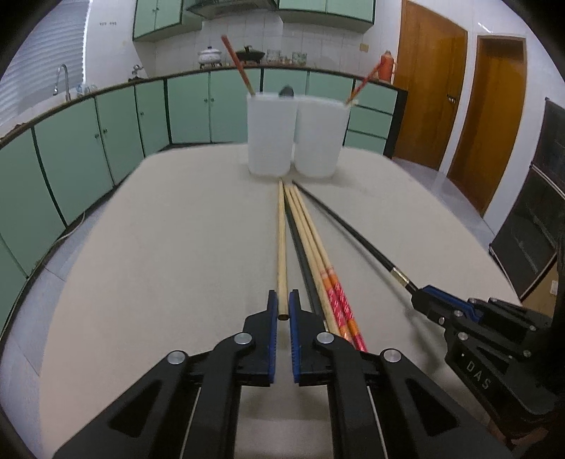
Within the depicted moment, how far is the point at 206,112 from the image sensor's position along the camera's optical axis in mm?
1617

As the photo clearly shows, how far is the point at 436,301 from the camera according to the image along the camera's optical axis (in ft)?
0.42

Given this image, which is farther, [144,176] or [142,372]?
[144,176]

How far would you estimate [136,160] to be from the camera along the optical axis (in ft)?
4.56

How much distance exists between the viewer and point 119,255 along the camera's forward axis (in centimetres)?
18.2

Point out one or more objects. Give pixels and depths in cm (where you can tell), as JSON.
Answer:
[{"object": "beige table", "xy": [159, 247], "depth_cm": 19.7}, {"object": "plain wooden chopstick", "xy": [281, 240]}]

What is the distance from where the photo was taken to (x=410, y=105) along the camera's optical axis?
1699 mm

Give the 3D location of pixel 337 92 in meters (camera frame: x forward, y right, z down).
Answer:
(1.393, 0.436, -1.172)

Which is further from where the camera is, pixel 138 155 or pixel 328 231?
pixel 138 155

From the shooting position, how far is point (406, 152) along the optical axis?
2088mm

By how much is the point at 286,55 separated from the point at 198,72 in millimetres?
772

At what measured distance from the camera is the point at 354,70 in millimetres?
1590

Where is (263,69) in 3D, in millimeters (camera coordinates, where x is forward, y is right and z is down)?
(1327, -152, -1365)

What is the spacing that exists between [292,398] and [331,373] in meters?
0.07

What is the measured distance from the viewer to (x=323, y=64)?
1.60 m

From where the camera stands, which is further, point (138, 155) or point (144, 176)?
point (138, 155)

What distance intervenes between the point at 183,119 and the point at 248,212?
6.624 feet

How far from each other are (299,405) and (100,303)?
0.607 ft
